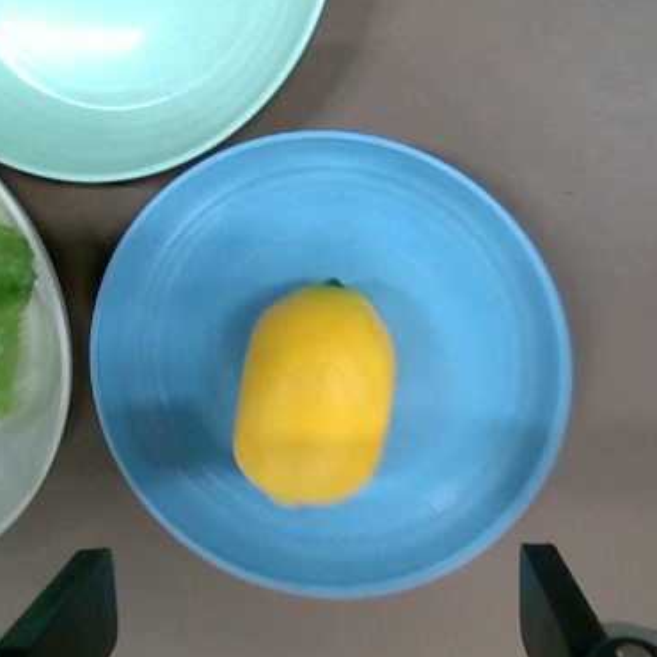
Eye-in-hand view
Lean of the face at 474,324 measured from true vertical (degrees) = 77
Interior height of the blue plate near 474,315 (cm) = 2.0
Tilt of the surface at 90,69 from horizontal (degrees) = 4
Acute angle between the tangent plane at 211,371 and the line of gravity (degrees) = 78
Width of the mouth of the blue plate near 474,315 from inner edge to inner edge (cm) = 19.0
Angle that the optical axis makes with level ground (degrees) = 75
